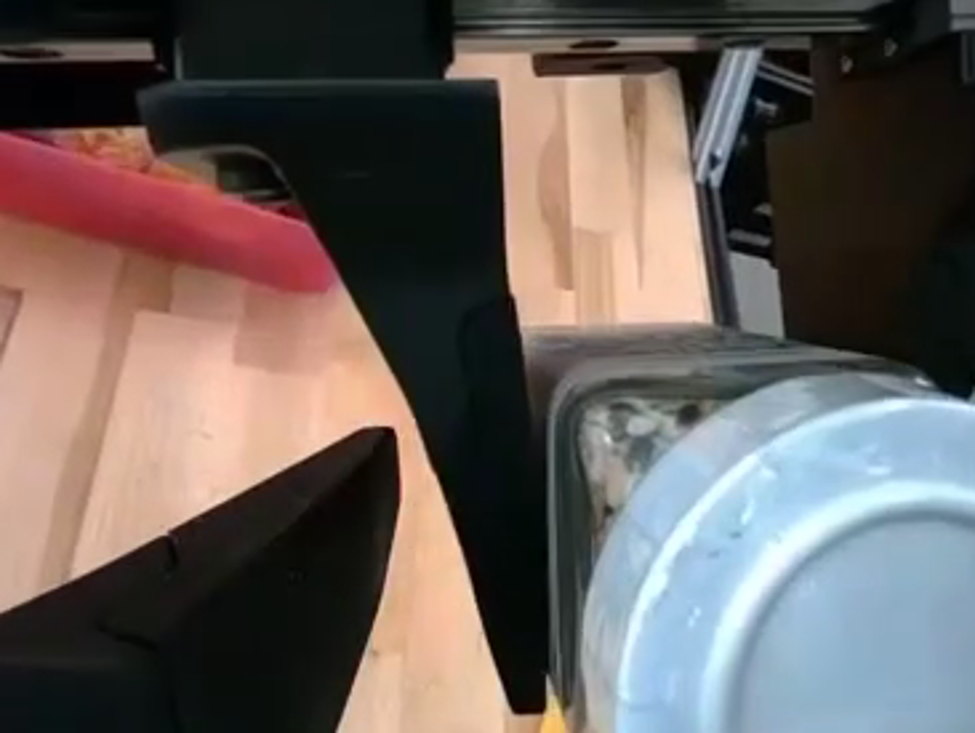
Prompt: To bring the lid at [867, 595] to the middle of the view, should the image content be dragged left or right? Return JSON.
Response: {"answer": "left"}

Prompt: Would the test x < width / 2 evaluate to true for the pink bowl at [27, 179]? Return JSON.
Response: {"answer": "yes"}

